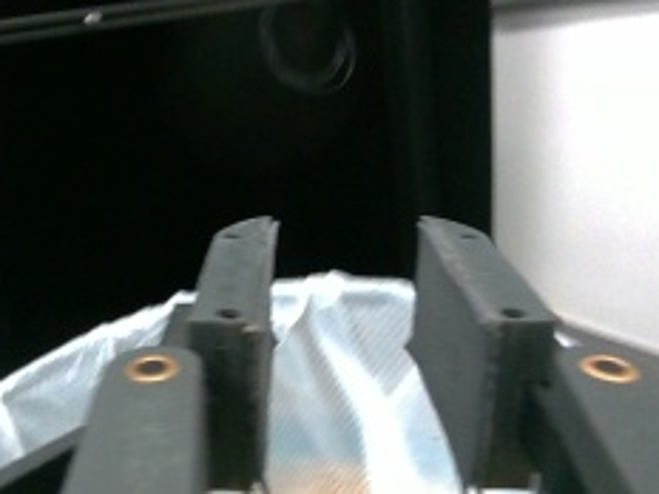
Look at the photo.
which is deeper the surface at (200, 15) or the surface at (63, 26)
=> I think the surface at (200, 15).
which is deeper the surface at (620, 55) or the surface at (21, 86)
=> I think the surface at (620, 55).
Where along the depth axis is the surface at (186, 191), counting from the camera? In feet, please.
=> Around 4.2 ft.
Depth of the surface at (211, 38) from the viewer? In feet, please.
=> 4.1 ft or so.
